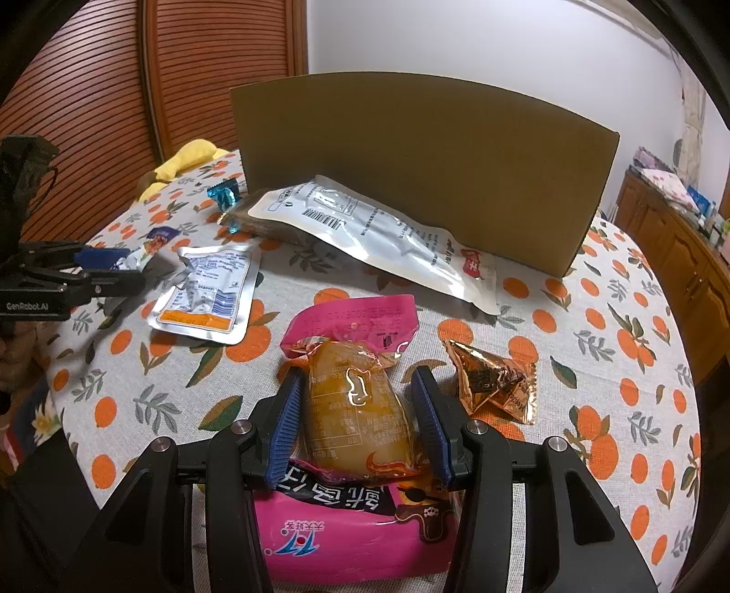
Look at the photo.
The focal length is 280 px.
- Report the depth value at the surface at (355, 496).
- 7.3 cm.
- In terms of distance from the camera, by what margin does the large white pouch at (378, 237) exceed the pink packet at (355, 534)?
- 10.6 cm.
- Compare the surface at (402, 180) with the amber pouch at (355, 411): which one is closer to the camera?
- The amber pouch at (355, 411).
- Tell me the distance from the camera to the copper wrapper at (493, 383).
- 10.3 cm.
